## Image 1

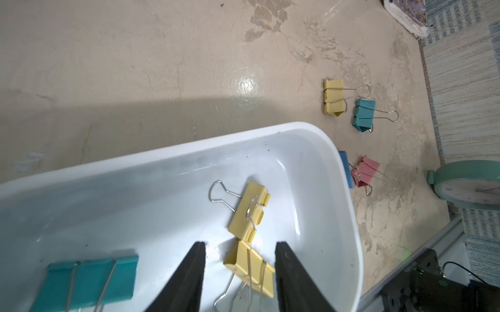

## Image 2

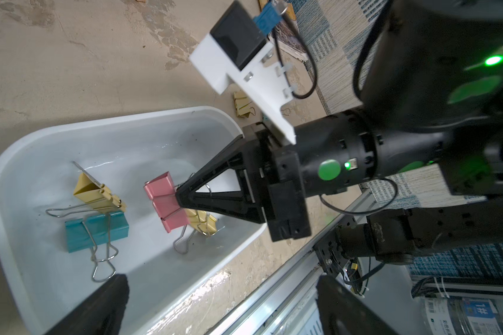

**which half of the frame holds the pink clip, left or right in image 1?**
Right

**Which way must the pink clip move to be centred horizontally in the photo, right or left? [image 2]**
Right

